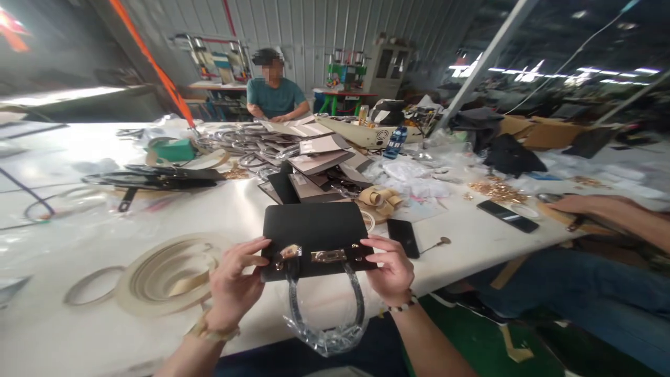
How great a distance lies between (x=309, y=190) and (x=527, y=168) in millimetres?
1168

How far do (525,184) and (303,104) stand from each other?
1.761 metres

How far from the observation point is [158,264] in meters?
0.376

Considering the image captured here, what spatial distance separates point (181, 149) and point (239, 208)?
54.4 centimetres

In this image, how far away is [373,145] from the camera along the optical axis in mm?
984

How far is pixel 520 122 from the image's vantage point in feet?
2.876

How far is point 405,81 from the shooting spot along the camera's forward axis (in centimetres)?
417.2

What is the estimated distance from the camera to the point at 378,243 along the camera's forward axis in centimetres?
27.4

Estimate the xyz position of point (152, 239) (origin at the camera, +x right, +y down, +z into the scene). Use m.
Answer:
(-0.452, 0.172, 0.428)

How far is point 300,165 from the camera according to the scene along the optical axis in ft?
1.774

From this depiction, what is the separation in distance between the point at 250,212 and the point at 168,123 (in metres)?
0.878

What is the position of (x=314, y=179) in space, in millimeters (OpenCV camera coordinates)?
(-44, -41, 575)

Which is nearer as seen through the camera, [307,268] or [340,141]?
[307,268]

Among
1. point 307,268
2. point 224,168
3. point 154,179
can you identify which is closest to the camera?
point 307,268

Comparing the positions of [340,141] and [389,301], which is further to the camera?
[340,141]

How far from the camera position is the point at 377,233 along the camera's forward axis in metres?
0.493

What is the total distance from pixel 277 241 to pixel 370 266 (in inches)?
6.24

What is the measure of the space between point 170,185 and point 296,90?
148.6 centimetres

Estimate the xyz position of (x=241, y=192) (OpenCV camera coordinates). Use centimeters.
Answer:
(-31.3, 1.8, 60.1)

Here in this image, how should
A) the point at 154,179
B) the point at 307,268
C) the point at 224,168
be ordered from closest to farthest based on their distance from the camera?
the point at 307,268, the point at 154,179, the point at 224,168

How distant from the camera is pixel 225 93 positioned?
2.989 meters

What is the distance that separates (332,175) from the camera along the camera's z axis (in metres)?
0.587
